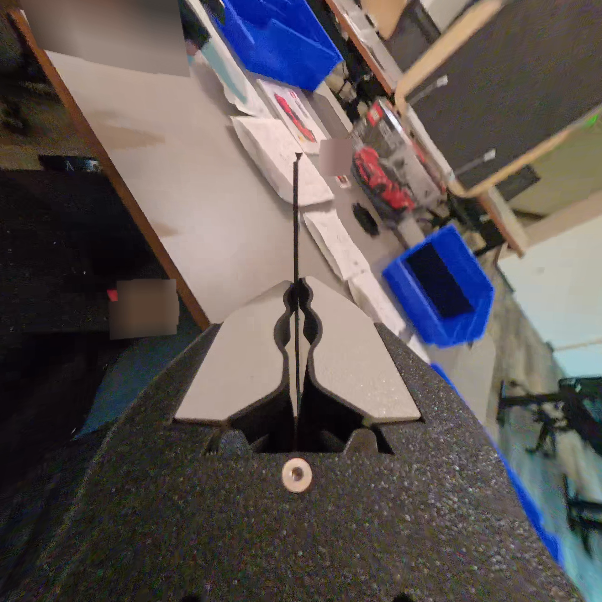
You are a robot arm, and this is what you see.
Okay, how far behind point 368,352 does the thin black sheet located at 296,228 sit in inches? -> 2.7 inches
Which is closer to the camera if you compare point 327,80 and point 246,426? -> point 246,426
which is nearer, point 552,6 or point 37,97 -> point 552,6
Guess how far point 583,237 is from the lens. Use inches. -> 133.7 inches
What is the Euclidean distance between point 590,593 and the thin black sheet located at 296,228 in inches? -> 134.8 inches
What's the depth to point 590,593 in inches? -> 71.5 inches
